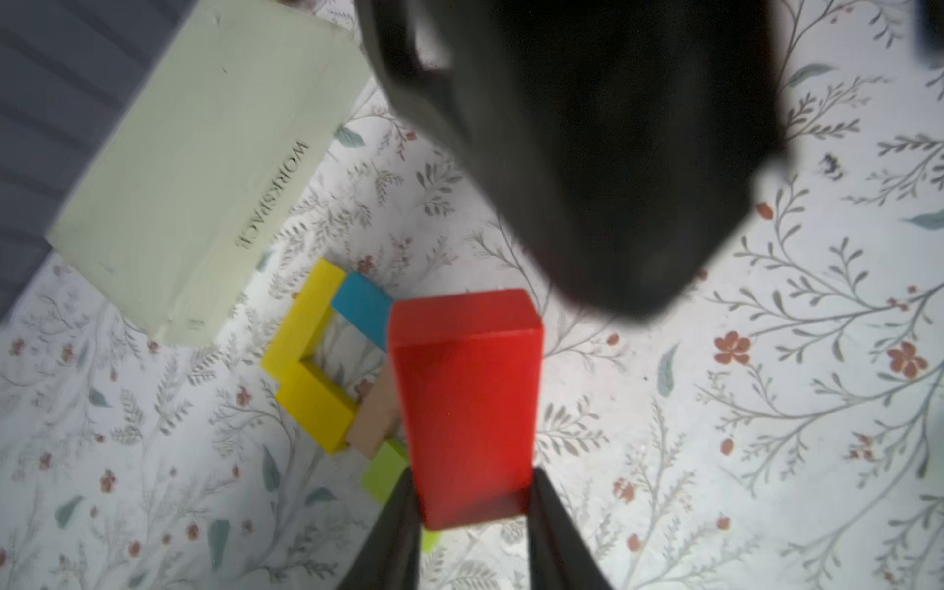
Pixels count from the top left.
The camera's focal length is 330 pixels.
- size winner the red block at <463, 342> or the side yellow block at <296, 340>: The side yellow block.
